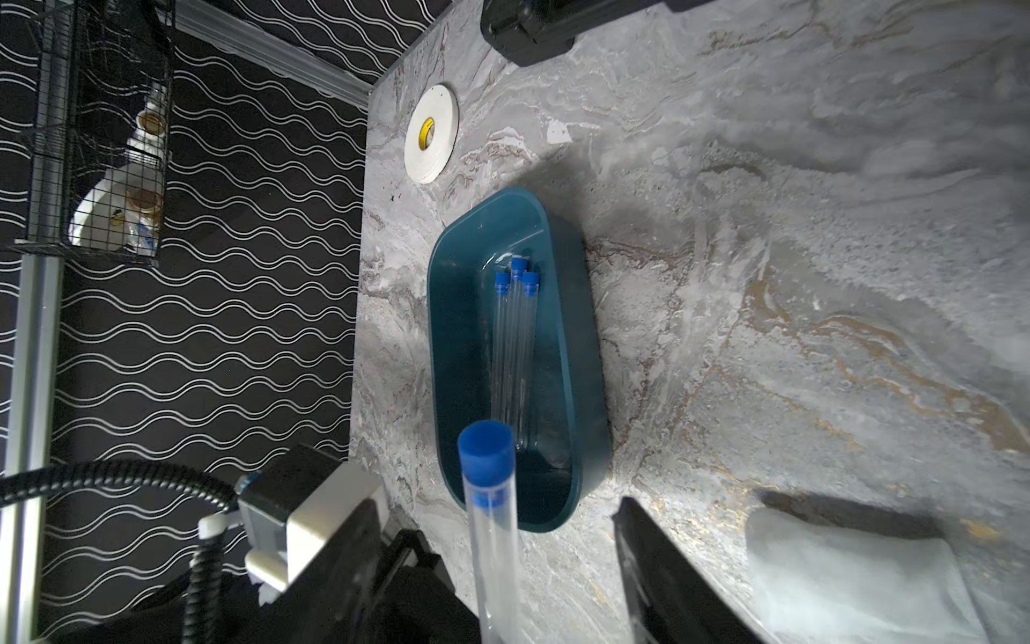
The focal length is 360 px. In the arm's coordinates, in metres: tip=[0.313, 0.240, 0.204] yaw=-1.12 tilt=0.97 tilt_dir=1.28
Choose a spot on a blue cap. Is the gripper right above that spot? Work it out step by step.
Blue cap: pixel (488, 439)
Where the gripper would land: (517, 515)
Error right in the picture ≈ -0.002 m
Error up in the picture ≈ 0.020 m
Picture right, in the arm's axes = (cos(yaw), sin(yaw)) = (cos(-1.12), sin(-1.12)) = (0.436, -0.900)
Picture up, in the arm's axes = (-sin(yaw), cos(yaw)) = (0.900, 0.436)
Move = error right · picture right + error up · picture up = -0.002 · (0.436, -0.900) + 0.020 · (0.900, 0.436) = (0.017, 0.011) m
Goal = tip + move = (0.313, 0.240) + (0.017, 0.011) = (0.330, 0.251) m
Distance to move = √(0.017² + 0.011²) = 0.02025 m
Lined up (within 0.02 m)? 0.02025 ≥ 0.02, so no
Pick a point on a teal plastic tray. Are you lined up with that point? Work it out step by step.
Teal plastic tray: pixel (509, 226)
Where the gripper would land: (517, 515)
Error right in the picture ≈ -0.164 m
Error up in the picture ≈ 0.162 m
Picture right, in the arm's axes = (cos(yaw), sin(yaw)) = (cos(-1.12), sin(-1.12)) = (0.436, -0.900)
Picture up, in the arm's axes = (-sin(yaw), cos(yaw)) = (0.900, 0.436)
Move = error right · picture right + error up · picture up = -0.164 · (0.436, -0.900) + 0.162 · (0.900, 0.436) = (0.074, 0.218) m
Goal = tip + move = (0.313, 0.240) + (0.074, 0.218) = (0.387, 0.458) m
Distance to move = √(0.074² + 0.218²) = 0.230 m
Lined up (within 0.02 m)? 0.230 ≥ 0.02, so no
